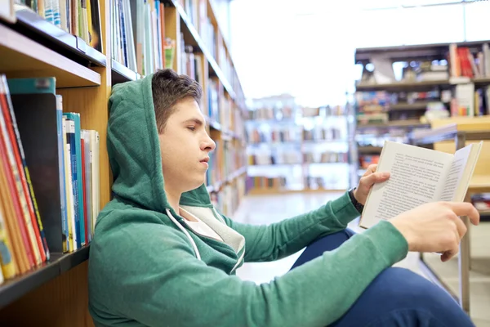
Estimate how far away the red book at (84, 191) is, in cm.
83.4
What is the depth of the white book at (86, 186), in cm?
84.9
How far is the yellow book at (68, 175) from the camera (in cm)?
76.4
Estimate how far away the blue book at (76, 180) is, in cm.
81.1
